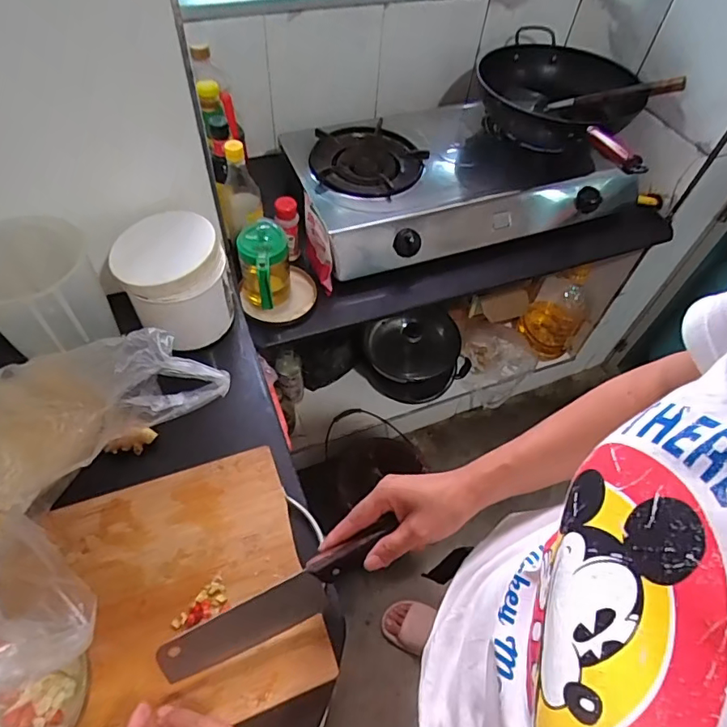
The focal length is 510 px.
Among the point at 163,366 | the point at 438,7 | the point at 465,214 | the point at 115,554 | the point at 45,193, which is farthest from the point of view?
the point at 438,7

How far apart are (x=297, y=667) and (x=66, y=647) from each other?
0.639 ft

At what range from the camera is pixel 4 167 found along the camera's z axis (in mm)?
542

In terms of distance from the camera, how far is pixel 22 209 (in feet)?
1.893

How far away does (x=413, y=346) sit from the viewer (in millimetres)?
1402

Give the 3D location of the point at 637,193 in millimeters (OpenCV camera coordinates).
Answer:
(666, -414, 1229)

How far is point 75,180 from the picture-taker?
1.880ft

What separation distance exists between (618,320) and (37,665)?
1544 mm

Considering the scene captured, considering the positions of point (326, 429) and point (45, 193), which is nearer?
point (45, 193)

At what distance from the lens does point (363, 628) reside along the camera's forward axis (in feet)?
3.977

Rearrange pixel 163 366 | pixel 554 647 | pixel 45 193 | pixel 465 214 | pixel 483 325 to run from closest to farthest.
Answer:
pixel 554 647
pixel 163 366
pixel 45 193
pixel 465 214
pixel 483 325

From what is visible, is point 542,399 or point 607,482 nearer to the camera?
point 607,482

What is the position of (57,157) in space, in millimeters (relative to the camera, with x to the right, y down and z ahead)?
(-335, -225, 552)

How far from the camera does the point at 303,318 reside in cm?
93.6

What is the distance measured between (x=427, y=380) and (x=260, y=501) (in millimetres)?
922

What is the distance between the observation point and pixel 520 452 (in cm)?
44.2

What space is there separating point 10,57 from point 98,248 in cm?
19.4

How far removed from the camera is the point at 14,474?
405 millimetres

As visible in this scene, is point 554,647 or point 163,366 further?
point 163,366

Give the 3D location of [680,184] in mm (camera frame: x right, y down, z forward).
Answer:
(709, -400, 1131)

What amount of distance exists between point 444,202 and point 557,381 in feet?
3.151

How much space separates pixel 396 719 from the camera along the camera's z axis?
1.120 m

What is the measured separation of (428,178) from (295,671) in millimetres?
903
